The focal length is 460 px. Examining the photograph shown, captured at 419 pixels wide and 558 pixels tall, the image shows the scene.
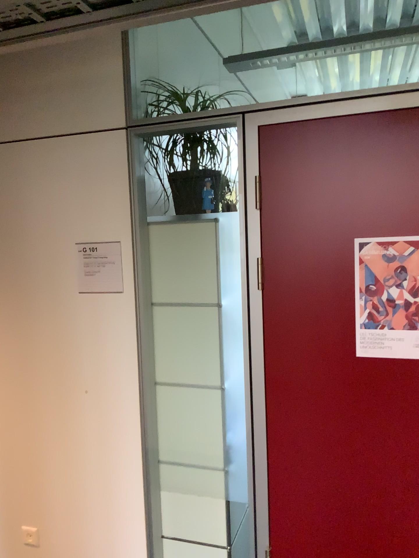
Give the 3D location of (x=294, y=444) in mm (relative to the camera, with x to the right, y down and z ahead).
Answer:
(324, 648, 1747)

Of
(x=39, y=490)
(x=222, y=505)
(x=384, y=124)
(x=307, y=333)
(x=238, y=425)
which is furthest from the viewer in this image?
(x=39, y=490)

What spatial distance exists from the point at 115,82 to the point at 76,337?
1072 mm

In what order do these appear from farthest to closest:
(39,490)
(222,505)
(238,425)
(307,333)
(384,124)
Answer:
(39,490)
(222,505)
(238,425)
(307,333)
(384,124)

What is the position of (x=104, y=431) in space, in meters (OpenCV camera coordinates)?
(-0.45, 0.68, 1.99)

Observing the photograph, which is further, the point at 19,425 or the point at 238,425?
the point at 19,425

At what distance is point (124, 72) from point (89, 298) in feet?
3.07

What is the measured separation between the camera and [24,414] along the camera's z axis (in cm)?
213

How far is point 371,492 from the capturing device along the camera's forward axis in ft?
5.48

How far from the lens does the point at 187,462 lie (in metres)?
2.01

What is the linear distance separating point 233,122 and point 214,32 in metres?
1.72

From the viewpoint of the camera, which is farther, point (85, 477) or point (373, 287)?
point (85, 477)

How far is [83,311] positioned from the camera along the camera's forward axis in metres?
1.99

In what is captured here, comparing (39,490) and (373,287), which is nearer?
(373,287)

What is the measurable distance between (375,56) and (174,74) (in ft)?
3.49

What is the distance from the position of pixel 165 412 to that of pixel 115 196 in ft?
3.12

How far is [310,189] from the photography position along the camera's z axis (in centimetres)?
165

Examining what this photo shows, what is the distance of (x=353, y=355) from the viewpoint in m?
1.65

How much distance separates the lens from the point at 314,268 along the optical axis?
167 cm

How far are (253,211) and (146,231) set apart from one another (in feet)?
1.71

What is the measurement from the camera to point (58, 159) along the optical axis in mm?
1965

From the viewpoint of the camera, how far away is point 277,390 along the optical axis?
5.75 feet

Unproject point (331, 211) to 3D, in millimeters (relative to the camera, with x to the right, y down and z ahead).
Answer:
(435, -217, 1638)
